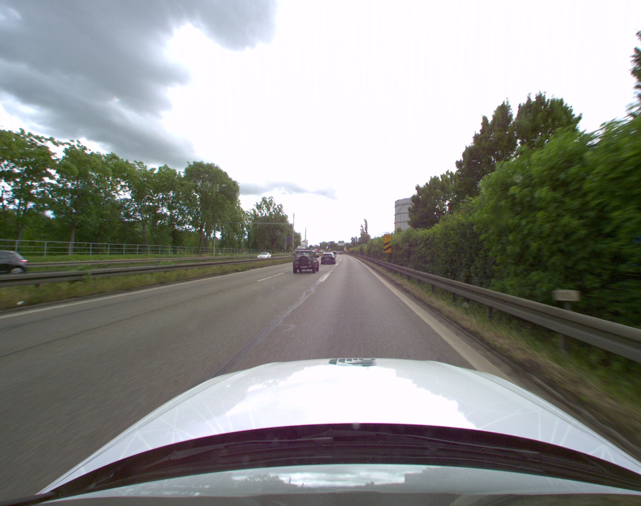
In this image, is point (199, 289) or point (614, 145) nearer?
point (614, 145)

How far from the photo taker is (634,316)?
3.12m

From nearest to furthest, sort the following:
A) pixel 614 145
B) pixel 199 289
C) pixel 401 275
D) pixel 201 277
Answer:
pixel 614 145, pixel 199 289, pixel 401 275, pixel 201 277

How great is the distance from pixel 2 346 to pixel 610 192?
31.2 feet

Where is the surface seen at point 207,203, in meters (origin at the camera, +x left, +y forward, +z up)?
(18.05, 48.79, 8.02)

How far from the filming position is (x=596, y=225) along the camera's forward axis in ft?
12.0

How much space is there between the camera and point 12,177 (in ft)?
89.4

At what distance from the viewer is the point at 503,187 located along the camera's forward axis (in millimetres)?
5388

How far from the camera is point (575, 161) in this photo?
379cm

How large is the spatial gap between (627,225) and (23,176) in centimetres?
4153

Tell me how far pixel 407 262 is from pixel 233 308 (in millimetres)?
12007

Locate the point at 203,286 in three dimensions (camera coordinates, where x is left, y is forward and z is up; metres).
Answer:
(5.16, 13.57, -1.51)

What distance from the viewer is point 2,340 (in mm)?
5707

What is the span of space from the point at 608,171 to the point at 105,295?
13.9 meters

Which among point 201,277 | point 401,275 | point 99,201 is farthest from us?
point 99,201

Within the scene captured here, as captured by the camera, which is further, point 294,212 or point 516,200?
point 294,212

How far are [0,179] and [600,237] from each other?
3982 centimetres

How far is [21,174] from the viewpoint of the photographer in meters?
28.4

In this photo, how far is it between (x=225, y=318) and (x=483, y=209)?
20.6ft

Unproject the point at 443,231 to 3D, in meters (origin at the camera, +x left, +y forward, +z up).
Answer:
(-4.46, 9.90, 0.78)

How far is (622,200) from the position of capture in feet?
10.7

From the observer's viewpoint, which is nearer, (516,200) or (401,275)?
(516,200)

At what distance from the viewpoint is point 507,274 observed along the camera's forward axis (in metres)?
5.45
